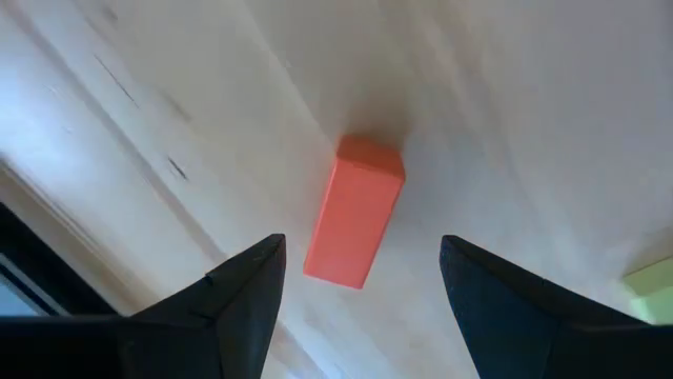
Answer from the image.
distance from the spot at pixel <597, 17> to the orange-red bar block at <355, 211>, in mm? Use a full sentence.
The distance of the spot at pixel <597, 17> from the orange-red bar block at <355, 211> is about 120 mm.
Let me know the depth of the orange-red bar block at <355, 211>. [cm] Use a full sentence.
The orange-red bar block at <355, 211> appears at a camera distance of 14.2 cm.
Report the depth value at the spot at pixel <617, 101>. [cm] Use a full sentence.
From where the picture was taken, the spot at pixel <617, 101> is about 14.3 cm away.
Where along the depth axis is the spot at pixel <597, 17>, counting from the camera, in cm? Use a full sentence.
The spot at pixel <597, 17> is at a depth of 13.0 cm.
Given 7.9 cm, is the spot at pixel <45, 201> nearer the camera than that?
No.
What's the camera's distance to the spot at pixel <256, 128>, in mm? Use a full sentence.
The depth of the spot at pixel <256, 128> is 162 mm.
